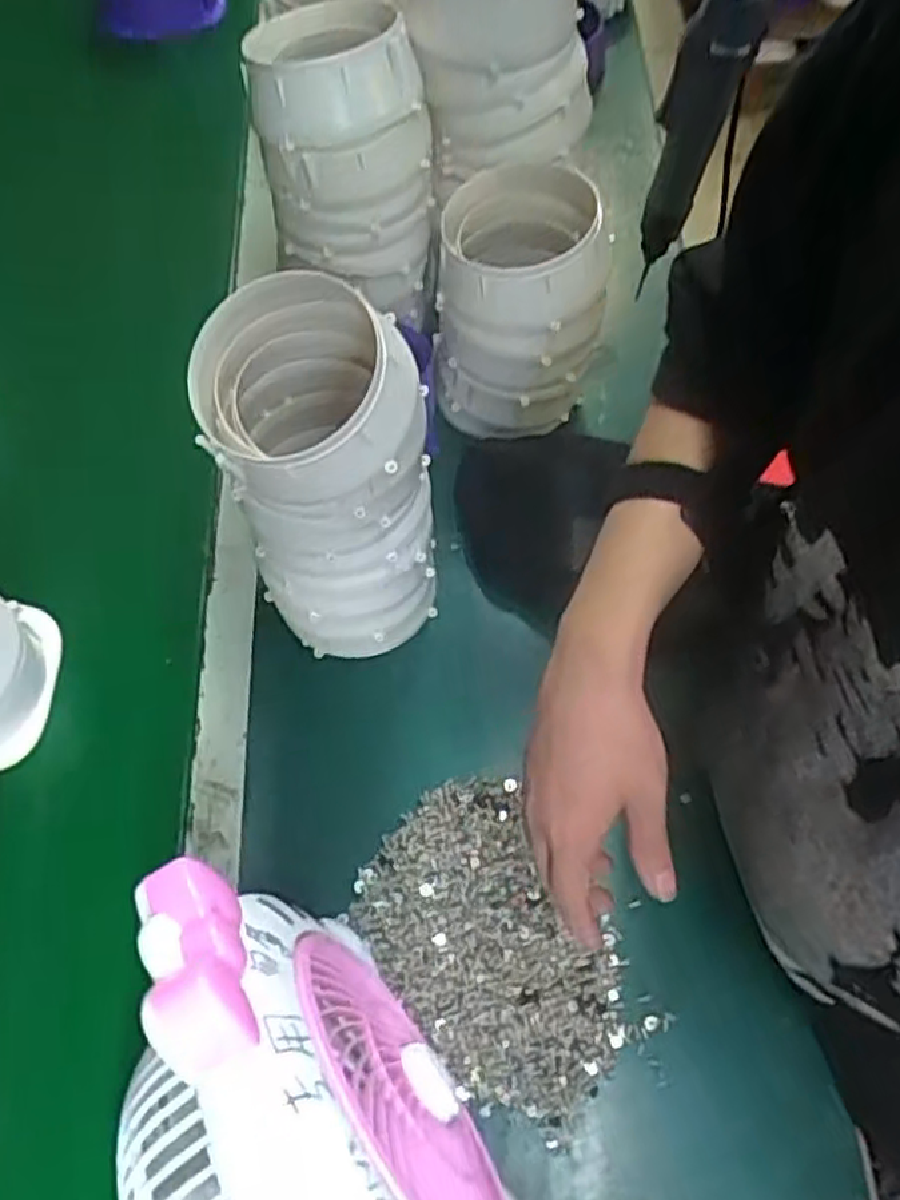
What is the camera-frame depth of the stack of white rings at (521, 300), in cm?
75.1
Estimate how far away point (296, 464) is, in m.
0.57
